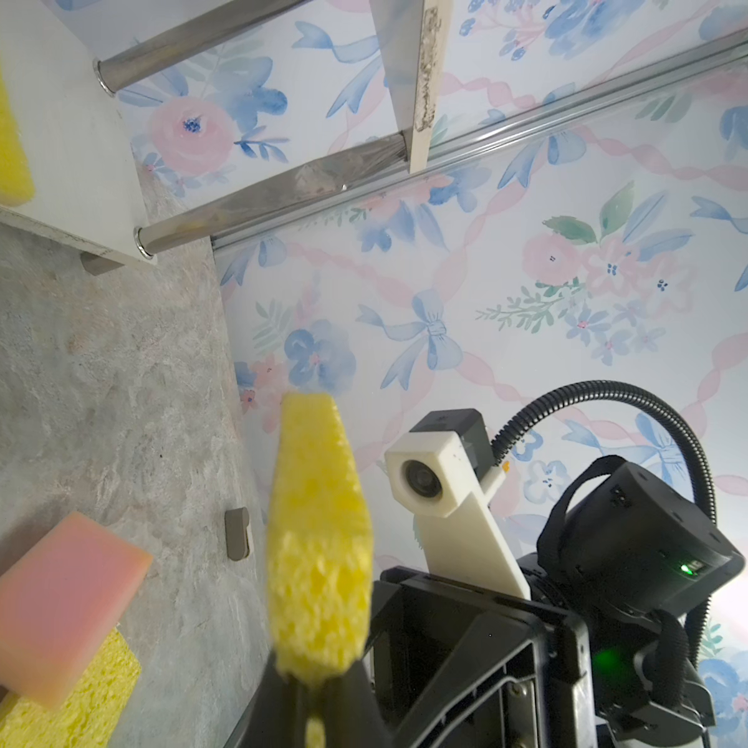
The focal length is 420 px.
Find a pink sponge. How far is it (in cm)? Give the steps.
Position in the image: (37, 624)
Edge pixels: (3, 575), (103, 641)
Size in the image = √((103 − 3)² + (641 − 575)²) = 120 px
True size ≈ 7.2 cm
Distance from the camera = focal length × true size / size in the image = 420 × 7.2 / 120 = 25.2 cm
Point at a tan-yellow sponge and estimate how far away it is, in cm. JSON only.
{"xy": [82, 720], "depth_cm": 27.2}
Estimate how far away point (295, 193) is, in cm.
39.6
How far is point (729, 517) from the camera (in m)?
0.619
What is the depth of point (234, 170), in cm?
70.6
